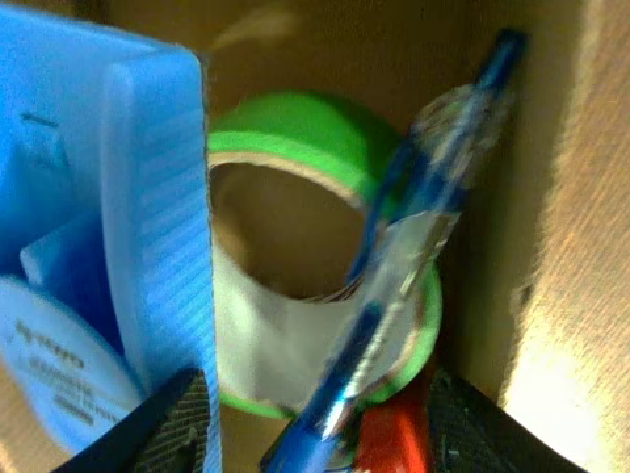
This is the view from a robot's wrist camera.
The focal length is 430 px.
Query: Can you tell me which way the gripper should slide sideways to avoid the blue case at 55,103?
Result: Right
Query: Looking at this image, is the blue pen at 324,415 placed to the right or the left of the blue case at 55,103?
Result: Right
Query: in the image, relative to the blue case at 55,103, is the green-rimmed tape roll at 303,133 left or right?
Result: Right
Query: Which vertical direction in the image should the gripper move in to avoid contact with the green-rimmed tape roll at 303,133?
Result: Down
